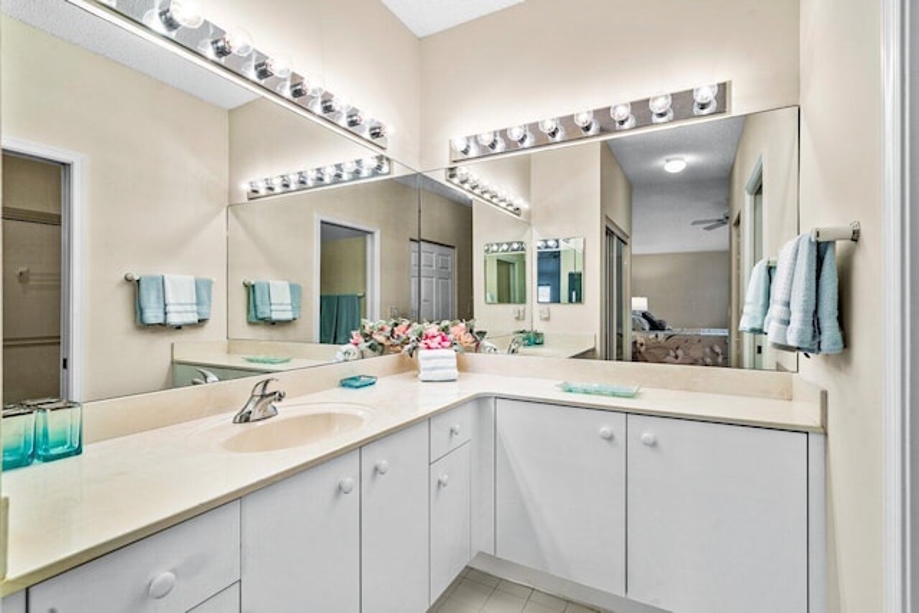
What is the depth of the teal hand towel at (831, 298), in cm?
115.3
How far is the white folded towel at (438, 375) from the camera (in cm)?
212.5
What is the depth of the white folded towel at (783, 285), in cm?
127.6
